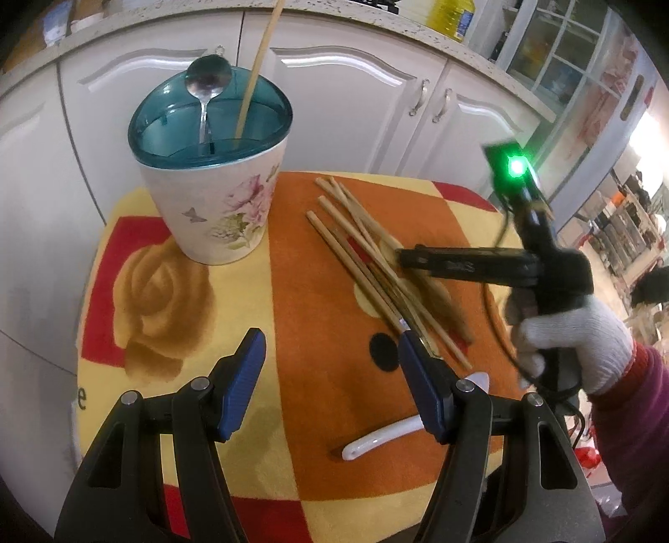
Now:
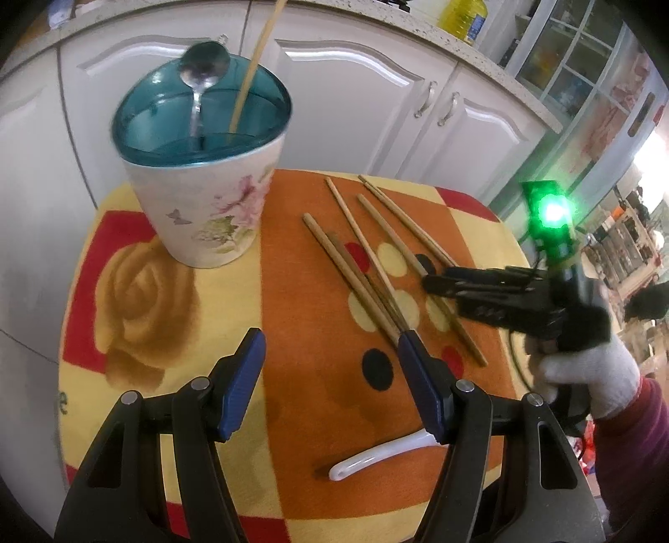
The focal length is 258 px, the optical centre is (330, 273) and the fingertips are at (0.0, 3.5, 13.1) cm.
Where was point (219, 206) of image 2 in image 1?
[231, 204]
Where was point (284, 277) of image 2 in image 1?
[291, 271]
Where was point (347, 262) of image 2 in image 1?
[350, 255]
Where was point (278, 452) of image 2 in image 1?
[293, 434]
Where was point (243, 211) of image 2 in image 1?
[253, 208]
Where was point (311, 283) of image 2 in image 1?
[316, 276]
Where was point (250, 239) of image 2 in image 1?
[259, 235]
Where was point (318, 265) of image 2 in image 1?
[323, 258]
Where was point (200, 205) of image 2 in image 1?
[213, 203]
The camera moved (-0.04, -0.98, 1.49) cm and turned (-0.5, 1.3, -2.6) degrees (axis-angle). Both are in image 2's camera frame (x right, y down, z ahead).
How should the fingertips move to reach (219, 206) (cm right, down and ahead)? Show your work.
Same point in image 1: (231, 204)
Lens distortion: small
Corrected for the turn = (231, 204) rotated by (0.5, -1.3, 2.6) degrees = (227, 196)
Disparity in y = 196 - 206 = -10 px
Pixels from centre = 196 - 273 = -77 px
Depth = (focal length * move down - pixels from centre * move ahead) / disparity = (258 * (-0.98) - (-77) * 1.49) / (-10) = (-252.84 - (-114.73)) / (-10) = -138.11 / (-10) = 13.8 cm
Right of the camera ~ -6.6 cm
Down from the camera ~ -3.9 cm
Offset = (right, down, depth) - fingertips = (-6.6, -3.9, 13.8) - (0.0, 3.5, 13.1) = (-6.6, -7.4, 0.7) cm
Would closing now pinch that exact spot? no
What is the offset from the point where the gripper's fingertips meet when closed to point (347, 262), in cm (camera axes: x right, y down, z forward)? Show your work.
Same point in image 1: (350, 255)
Lens distortion: small
Corrected for the turn = (350, 255) rotated by (0.5, -1.3, 2.6) degrees = (345, 254)
Disparity in y = 254 - 262 = -8 px, too small to triangulate
Estimated depth ~ 23.6 cm
Right of the camera = (x - centre x) * depth / focal length = (347 - 330) * 23.6 / 258 = 1.6 cm
Down from the camera = (y - centre y) * depth / focal length = (262 - 273) * 23.6 / 258 = -1.0 cm
Offset = (right, down, depth) - fingertips = (1.6, -1.0, 23.6) - (0.0, 3.5, 13.1) = (1.6, -4.5, 10.5) cm
Would closing now pinch that exact spot? no
